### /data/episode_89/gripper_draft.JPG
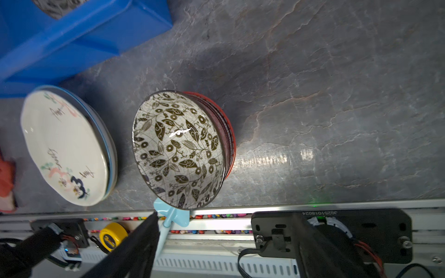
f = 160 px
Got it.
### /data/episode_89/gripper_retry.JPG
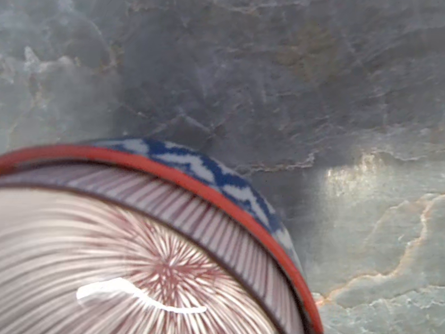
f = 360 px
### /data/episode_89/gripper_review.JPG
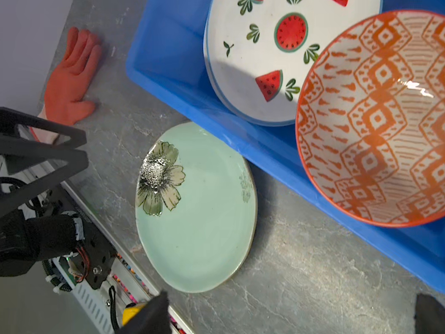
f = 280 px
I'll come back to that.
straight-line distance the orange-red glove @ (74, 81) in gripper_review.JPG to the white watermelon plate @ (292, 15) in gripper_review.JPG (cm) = 41.7
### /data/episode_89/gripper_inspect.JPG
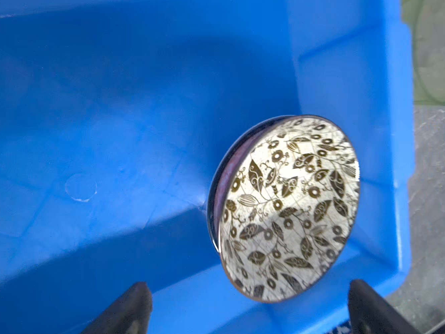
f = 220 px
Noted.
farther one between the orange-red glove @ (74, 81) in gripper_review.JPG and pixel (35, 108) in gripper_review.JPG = pixel (35, 108) in gripper_review.JPG
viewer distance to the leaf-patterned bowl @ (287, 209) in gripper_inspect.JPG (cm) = 19.5
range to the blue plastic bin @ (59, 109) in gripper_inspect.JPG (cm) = 17.2
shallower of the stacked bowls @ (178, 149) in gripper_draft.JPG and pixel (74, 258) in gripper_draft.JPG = stacked bowls @ (178, 149) in gripper_draft.JPG
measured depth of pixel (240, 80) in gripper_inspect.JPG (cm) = 19.6
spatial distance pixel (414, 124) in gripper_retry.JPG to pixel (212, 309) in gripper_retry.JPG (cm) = 10.0
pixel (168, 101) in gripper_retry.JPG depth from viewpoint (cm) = 14.3
